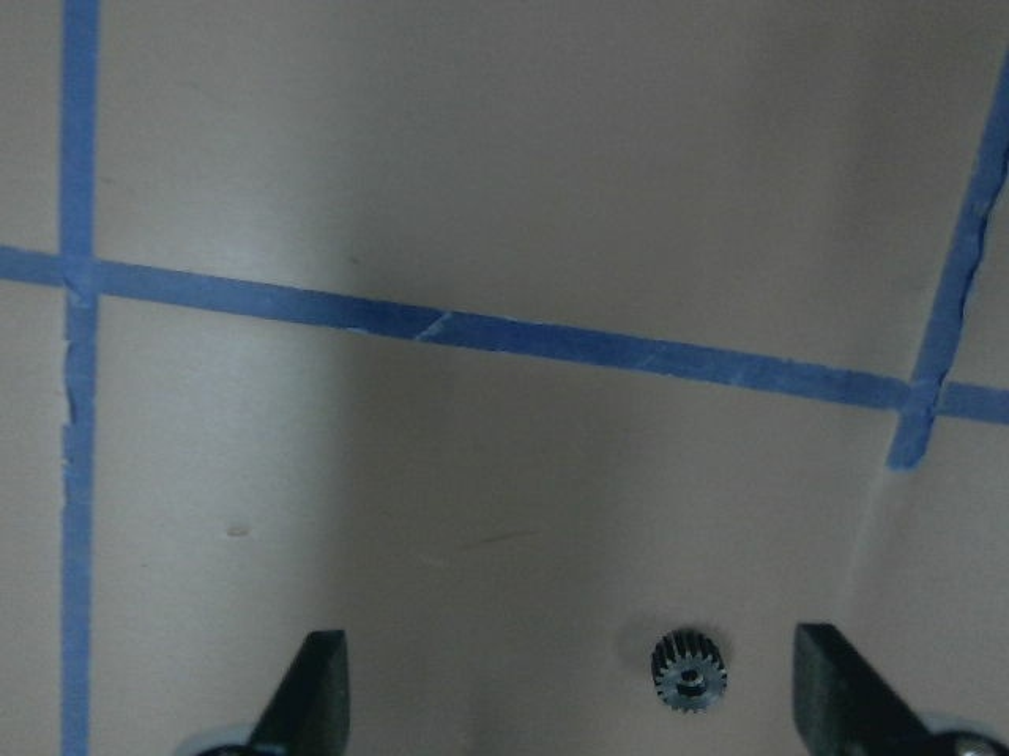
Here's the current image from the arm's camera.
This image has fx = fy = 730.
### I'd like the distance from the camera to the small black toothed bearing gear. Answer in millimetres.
217 millimeters, roughly.

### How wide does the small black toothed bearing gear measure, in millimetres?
About 22 millimeters across.

